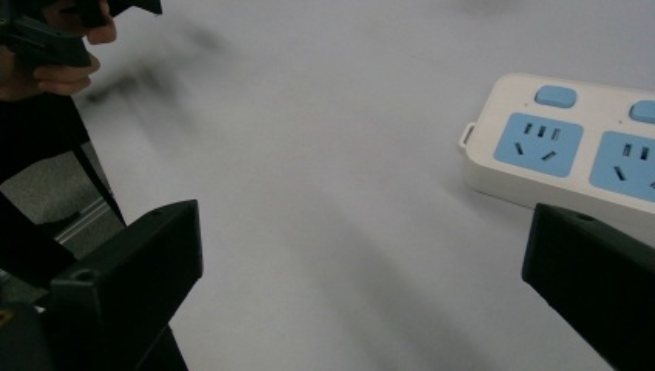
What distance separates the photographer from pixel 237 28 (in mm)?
368

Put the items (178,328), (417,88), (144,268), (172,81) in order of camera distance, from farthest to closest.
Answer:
(172,81)
(417,88)
(178,328)
(144,268)

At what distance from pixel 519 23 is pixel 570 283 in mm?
247

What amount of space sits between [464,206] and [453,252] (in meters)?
0.03

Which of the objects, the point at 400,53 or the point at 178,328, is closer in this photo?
the point at 178,328

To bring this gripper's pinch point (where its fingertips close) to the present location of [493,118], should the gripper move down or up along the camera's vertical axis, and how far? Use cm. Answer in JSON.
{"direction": "up", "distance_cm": 4.4}

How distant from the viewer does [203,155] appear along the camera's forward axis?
27.9cm

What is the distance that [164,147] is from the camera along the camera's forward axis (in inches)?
11.75

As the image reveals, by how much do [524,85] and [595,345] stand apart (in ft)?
0.52

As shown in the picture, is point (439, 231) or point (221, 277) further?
point (221, 277)

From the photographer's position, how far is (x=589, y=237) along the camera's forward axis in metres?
0.07

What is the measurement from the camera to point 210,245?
9.08 inches

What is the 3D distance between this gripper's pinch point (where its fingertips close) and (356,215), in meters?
0.10

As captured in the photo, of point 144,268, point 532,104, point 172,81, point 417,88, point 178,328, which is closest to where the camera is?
point 144,268

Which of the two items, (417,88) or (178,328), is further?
(417,88)

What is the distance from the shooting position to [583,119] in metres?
0.17

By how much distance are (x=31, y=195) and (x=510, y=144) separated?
191.1cm

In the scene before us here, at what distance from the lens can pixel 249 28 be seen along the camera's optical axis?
361 millimetres

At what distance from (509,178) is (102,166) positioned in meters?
0.33

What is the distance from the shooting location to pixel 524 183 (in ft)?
0.55

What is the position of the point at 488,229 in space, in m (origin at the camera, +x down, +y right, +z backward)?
(0.024, 0.088, -0.183)

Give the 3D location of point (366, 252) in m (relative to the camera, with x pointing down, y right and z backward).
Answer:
(0.039, 0.023, -0.196)

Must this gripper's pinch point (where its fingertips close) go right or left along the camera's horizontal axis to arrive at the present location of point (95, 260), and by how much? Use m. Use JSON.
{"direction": "left", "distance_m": 0.052}

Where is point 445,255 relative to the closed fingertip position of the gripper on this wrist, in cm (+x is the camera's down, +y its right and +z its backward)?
(3.2, 5.6, -7.0)

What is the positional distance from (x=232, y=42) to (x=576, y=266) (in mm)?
364

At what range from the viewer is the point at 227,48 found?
0.35 metres

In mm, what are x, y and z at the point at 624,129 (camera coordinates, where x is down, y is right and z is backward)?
(-27, 144, -161)
